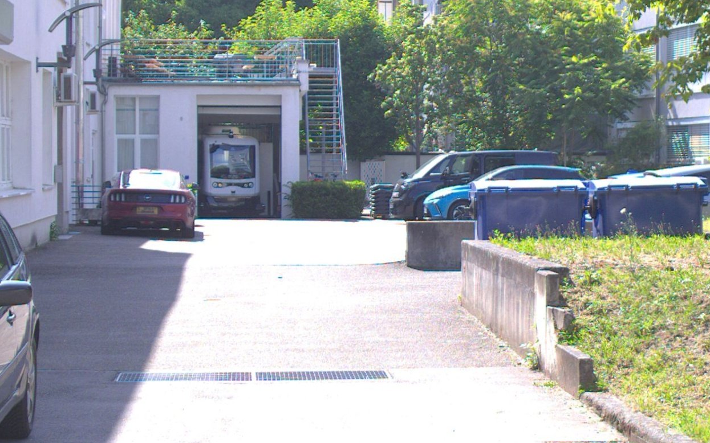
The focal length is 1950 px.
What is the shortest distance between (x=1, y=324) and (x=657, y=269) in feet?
24.2

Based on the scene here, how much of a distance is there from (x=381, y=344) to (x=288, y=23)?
173 feet

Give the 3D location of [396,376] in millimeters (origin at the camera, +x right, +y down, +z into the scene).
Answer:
(314, 1176, 14978)

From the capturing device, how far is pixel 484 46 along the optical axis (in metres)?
63.3

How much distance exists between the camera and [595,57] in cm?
6087

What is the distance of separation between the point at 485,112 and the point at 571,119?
134 inches

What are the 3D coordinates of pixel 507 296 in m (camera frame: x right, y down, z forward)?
(1.42, 0.70, 18.24)

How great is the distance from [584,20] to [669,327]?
4926cm

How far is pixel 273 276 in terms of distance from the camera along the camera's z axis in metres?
25.9

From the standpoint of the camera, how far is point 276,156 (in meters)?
58.5

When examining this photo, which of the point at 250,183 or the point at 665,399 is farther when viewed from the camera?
the point at 250,183

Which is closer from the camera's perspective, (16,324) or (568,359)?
(16,324)

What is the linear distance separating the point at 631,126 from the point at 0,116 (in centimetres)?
4443

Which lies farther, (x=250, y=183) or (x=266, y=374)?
(x=250, y=183)

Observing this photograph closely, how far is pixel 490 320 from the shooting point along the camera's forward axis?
62.4 ft

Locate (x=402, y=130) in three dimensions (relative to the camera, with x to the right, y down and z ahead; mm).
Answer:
(1652, -3135, 67819)

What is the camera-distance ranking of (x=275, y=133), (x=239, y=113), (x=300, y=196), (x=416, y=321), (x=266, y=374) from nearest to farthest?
(x=266, y=374)
(x=416, y=321)
(x=300, y=196)
(x=239, y=113)
(x=275, y=133)

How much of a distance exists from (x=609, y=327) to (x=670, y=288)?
856mm

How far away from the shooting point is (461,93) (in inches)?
2444

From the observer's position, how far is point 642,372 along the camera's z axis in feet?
43.6

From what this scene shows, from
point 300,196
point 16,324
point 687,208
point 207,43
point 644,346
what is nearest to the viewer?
point 16,324

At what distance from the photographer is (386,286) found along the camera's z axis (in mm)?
24021

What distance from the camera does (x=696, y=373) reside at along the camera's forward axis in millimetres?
13073
